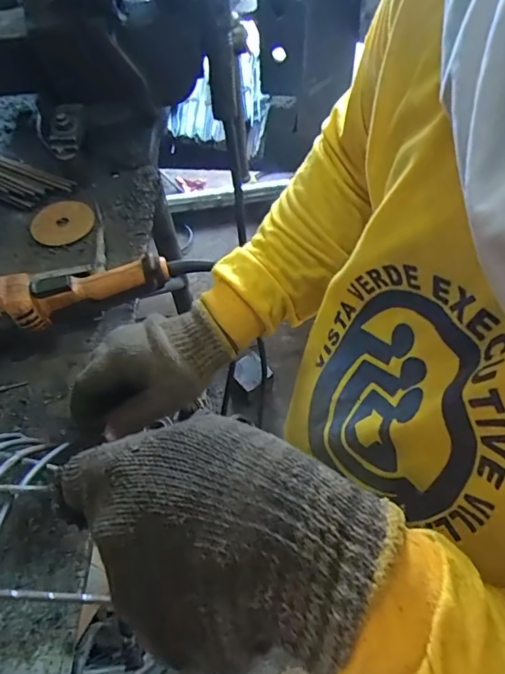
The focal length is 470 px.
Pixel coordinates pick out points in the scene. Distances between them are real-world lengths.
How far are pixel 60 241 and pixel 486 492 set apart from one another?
523 mm

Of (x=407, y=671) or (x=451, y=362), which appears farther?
(x=451, y=362)

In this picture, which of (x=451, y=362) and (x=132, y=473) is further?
(x=451, y=362)

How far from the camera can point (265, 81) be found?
1.245m

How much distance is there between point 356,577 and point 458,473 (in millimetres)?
92

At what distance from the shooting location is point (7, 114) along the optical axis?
2.279 feet

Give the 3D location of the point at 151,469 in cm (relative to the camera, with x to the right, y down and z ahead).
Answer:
(-4.1, 5.4, 18.7)

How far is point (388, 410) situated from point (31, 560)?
0.308m

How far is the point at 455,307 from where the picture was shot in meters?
0.225

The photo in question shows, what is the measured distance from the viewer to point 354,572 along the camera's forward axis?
0.163 metres

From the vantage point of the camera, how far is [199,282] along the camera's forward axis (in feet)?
5.301

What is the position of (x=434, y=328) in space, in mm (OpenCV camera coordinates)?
(95, -4, 242)

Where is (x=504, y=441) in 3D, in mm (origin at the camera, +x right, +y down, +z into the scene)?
(110, 46, 200)

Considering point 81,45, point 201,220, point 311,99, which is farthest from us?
point 201,220

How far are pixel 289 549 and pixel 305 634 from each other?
0.031 meters

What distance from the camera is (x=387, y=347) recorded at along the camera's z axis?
0.918ft

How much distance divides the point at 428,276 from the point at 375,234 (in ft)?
0.128

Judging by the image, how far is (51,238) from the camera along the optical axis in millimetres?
566

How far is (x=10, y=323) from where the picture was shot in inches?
17.53

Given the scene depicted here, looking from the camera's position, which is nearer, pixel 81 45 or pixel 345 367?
pixel 345 367

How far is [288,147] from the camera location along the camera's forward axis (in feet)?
4.593

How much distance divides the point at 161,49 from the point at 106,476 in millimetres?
532

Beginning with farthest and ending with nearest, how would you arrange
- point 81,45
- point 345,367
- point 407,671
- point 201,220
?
point 201,220 > point 81,45 > point 345,367 > point 407,671
